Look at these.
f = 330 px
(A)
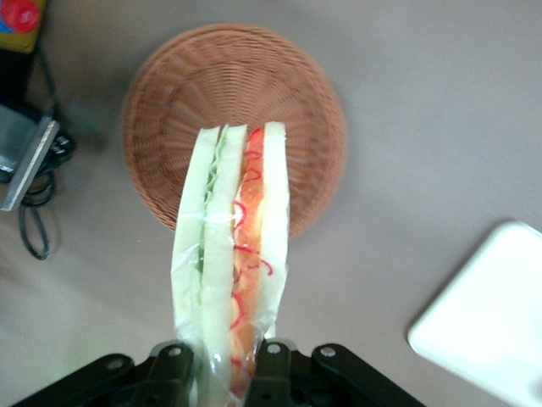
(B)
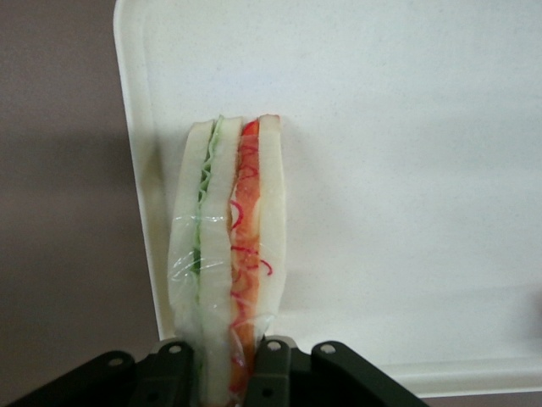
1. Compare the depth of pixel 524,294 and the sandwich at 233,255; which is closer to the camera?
the sandwich at 233,255
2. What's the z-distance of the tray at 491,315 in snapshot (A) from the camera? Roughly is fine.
526 millimetres
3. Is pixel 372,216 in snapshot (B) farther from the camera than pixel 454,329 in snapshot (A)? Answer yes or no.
no
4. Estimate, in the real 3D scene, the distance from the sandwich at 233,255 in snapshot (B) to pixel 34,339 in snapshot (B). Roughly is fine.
182 millimetres
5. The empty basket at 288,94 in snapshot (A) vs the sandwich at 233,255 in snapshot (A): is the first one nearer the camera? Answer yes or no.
no
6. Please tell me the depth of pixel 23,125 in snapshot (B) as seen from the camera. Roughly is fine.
182 millimetres
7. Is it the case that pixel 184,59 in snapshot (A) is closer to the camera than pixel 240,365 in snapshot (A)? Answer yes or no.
no
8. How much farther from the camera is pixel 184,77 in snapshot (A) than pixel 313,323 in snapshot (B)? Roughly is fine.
222 millimetres
